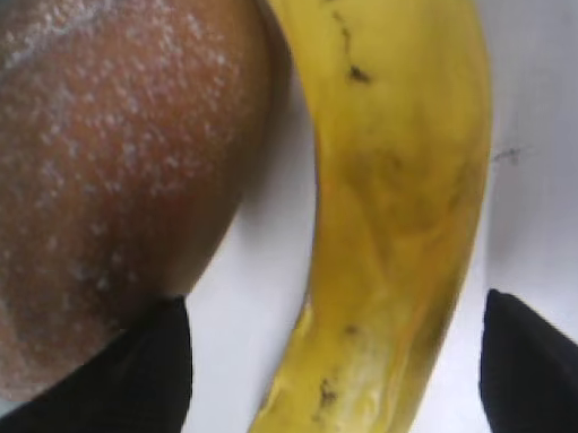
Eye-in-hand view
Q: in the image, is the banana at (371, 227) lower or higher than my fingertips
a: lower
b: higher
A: b
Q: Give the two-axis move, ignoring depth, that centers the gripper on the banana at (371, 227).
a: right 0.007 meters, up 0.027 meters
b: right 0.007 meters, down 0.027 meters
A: a
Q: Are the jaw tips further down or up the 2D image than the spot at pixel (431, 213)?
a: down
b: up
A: a
